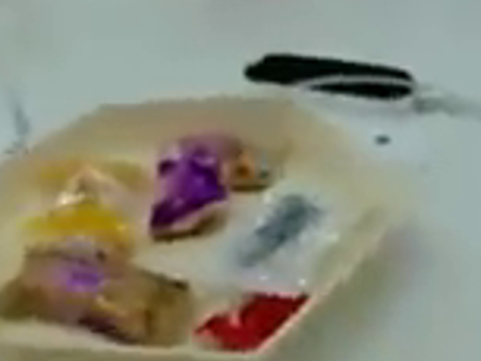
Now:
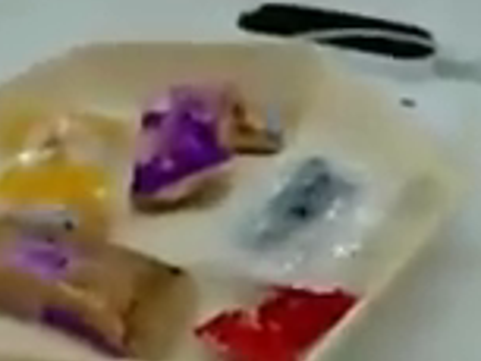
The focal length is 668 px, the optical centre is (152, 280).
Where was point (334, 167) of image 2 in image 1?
[308, 201]
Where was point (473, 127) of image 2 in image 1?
[439, 156]
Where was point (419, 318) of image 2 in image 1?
[372, 316]
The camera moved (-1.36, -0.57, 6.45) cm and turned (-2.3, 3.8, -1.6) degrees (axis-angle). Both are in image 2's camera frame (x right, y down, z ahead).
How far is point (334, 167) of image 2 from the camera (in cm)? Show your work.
Same point in image 1: (308, 201)
Lens distortion: too large to triangulate
Depth ≈ 23.5 cm
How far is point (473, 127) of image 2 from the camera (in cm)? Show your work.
Same point in image 1: (439, 156)
Lens distortion: too large to triangulate
Depth ≈ 28.4 cm
